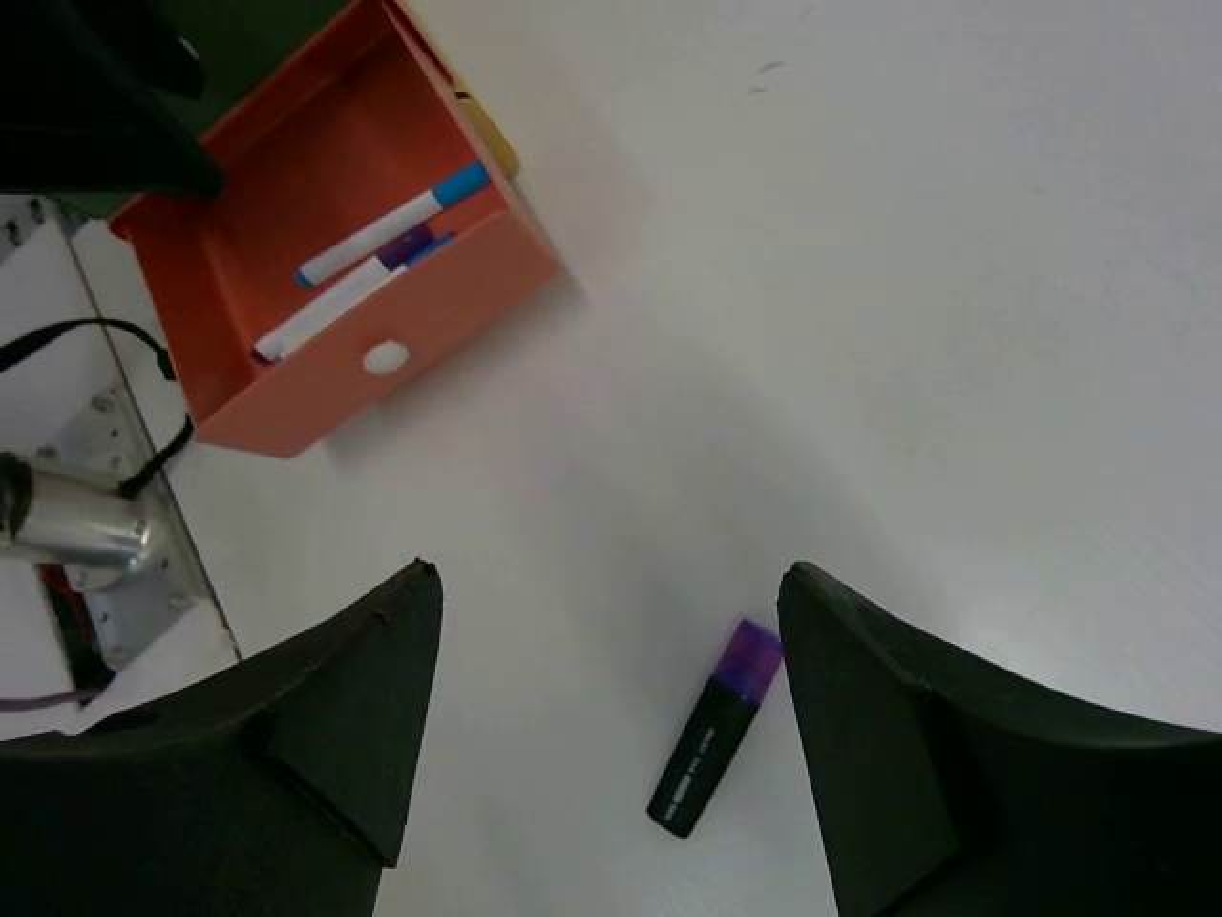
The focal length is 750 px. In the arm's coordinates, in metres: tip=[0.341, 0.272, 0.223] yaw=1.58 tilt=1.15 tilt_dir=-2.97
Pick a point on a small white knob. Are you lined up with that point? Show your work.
Small white knob: at (384, 358)
Spot straight below the gripper: (777, 632)
Gap right in the image ≈ -0.162 m
Gap up in the image ≈ 0.124 m
Image right, in the arm's axes = (cos(yaw), sin(yaw)) = (cos(1.58), sin(1.58)) = (-0.009, 1.000)
Image up, in the arm's axes = (-sin(yaw), cos(yaw)) = (-1.000, -0.009)
Move = gap right × image right + gap up × image up = -0.162 × (-0.009, 1.000) + 0.124 × (-1.000, -0.009) = (-0.123, -0.163) m
Target = tip + move = (0.341, 0.272) + (-0.123, -0.163) = (0.218, 0.109) m
Length of the move = √((-0.123)² + (-0.163)²) = 0.204 m
Lined up (within 0.02 m)? 0.204 ≥ 0.02, so no
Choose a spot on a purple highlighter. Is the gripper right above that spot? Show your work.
Purple highlighter: at (732, 698)
Spot straight below the gripper: (777, 632)
Gap right in the image ≈ -0.020 m
Gap up in the image ≈ -0.031 m
Image right, in the arm's axes = (cos(yaw), sin(yaw)) = (cos(1.58), sin(1.58)) = (-0.009, 1.000)
Image up, in the arm's axes = (-sin(yaw), cos(yaw)) = (-1.000, -0.009)
Move = gap right × image right + gap up × image up = -0.020 × (-0.009, 1.000) + (-0.031) × (-1.000, -0.009) = (0.031, -0.020) m
Target = tip + move = (0.341, 0.272) + (0.031, -0.020) = (0.372, 0.252) m
Length of the move = √(0.031² + (-0.020)²) = 0.037 m
Lined up (within 0.02 m)? 0.037 ≥ 0.02, so no
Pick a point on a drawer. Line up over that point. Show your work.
Drawer: at (354, 128)
Spot straight below the gripper: (777, 632)
Gap right in the image ≈ -0.211 m
Gap up in the image ≈ 0.281 m
Image right, in the arm's axes = (cos(yaw), sin(yaw)) = (cos(1.58), sin(1.58)) = (-0.009, 1.000)
Image up, in the arm's axes = (-sin(yaw), cos(yaw)) = (-1.000, -0.009)
Move = gap right × image right + gap up × image up = -0.211 × (-0.009, 1.000) + 0.281 × (-1.000, -0.009) = (-0.279, -0.214) m
Target = tip + move = (0.341, 0.272) + (-0.279, -0.214) = (0.062, 0.058) m
Length of the move = √((-0.279)² + (-0.214)²) = 0.352 m
Already lined up (within 0.02 m)? 0.352 ≥ 0.02, so no
